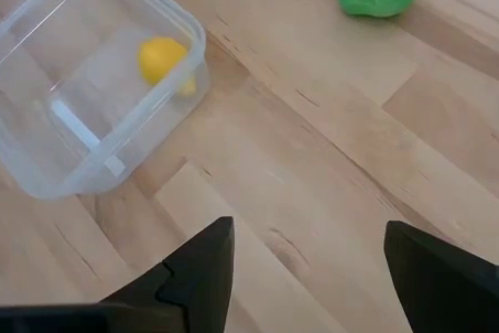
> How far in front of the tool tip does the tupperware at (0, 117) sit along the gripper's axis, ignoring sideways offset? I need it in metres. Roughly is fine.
0.20m
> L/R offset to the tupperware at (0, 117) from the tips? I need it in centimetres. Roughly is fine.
24cm left
